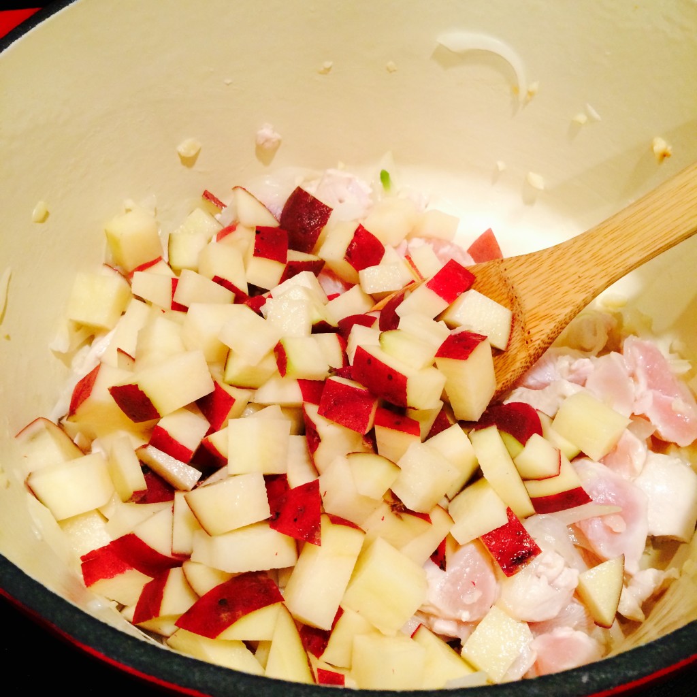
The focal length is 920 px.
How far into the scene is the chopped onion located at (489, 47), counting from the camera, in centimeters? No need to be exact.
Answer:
30 centimeters
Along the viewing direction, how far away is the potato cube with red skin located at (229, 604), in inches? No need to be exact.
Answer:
9 inches
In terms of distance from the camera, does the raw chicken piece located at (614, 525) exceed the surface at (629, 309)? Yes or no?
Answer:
no
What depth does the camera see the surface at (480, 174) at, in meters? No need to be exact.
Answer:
0.34 meters
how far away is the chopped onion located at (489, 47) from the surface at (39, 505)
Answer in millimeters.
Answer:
200 millimeters
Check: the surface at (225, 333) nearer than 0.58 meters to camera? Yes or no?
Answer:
yes
